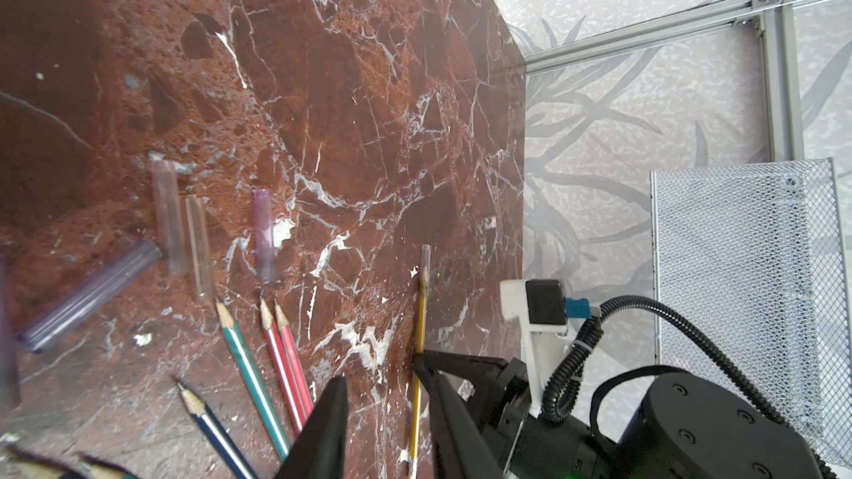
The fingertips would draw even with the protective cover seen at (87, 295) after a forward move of 3.0 cm.
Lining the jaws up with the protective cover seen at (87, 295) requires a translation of 11.0 cm to the left and 0.7 cm up.
